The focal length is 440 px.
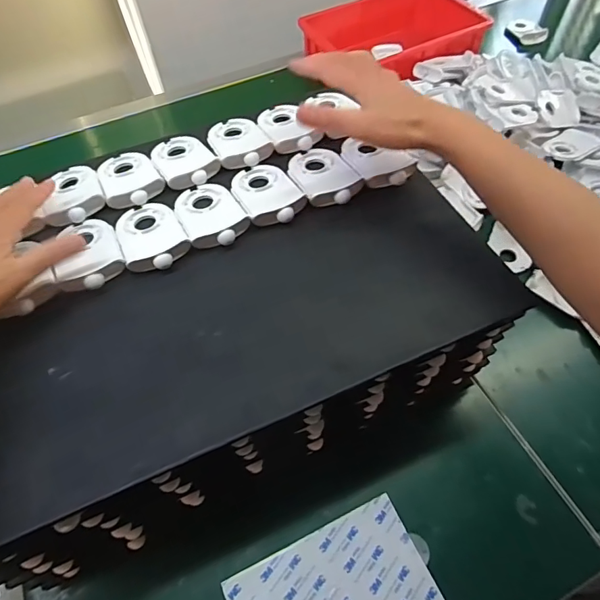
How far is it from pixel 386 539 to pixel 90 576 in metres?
0.273

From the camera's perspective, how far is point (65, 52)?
1.526m

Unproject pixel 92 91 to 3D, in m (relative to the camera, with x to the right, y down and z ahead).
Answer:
(-0.766, -0.771, 1.641)

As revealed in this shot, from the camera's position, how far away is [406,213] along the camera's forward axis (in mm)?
426

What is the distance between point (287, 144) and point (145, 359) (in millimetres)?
268

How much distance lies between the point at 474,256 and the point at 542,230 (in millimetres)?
79

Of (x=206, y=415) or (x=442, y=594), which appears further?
(x=442, y=594)

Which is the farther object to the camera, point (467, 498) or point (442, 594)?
point (467, 498)

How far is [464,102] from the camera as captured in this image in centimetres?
68.6

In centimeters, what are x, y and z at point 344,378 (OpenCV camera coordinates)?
(3.3, 5.9, 33.4)

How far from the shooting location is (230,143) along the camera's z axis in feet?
1.573

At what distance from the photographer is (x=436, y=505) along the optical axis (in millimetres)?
425

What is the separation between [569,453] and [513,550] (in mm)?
114

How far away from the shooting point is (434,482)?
1.444 ft

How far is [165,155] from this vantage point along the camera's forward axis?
18.96 inches

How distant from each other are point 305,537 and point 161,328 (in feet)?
0.773

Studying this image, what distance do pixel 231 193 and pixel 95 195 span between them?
0.131 metres

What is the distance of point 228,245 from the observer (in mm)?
406

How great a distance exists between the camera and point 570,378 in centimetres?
48.5

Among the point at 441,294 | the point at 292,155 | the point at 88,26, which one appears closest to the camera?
the point at 441,294

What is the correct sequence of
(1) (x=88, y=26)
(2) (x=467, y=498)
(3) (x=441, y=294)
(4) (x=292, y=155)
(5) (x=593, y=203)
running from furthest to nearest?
1. (1) (x=88, y=26)
2. (4) (x=292, y=155)
3. (2) (x=467, y=498)
4. (3) (x=441, y=294)
5. (5) (x=593, y=203)

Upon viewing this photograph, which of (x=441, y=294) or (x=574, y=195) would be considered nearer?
(x=574, y=195)

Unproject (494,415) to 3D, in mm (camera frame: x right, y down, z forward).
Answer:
(207, 122, 471)
